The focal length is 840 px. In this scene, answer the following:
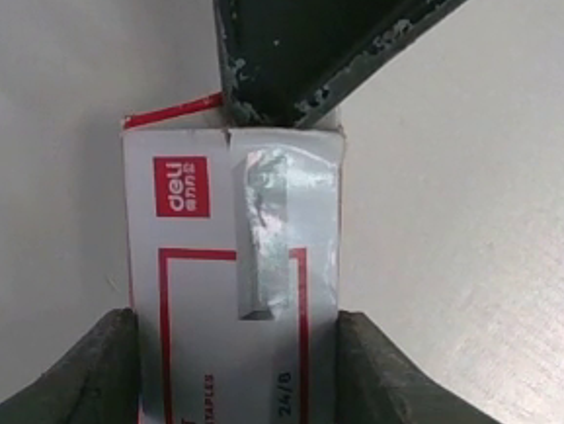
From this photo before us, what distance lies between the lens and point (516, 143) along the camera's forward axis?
16.7 cm

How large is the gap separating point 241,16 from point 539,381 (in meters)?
0.092

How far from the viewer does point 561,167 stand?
16.7 centimetres

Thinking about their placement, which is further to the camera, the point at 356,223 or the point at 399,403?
the point at 356,223

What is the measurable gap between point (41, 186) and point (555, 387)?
108 mm

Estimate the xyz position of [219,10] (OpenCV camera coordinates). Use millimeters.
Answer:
(-10, -31, 131)

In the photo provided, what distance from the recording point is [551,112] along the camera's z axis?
0.548 ft

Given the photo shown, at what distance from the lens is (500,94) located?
0.167 metres

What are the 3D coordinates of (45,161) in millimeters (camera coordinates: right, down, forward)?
(-47, -10, 166)

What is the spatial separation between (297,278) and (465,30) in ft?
0.213

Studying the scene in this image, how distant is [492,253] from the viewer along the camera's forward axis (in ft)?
0.544

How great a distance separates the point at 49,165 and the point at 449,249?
81 mm

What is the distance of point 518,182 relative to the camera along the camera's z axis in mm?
166

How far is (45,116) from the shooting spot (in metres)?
0.166

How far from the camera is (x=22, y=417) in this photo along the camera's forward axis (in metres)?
0.094

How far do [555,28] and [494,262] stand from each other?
0.155ft

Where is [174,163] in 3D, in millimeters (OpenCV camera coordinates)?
(-18, -8, 137)

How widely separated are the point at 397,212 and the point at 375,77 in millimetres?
27

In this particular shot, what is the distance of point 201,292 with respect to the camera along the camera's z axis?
0.137 metres

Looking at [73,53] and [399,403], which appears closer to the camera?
[399,403]
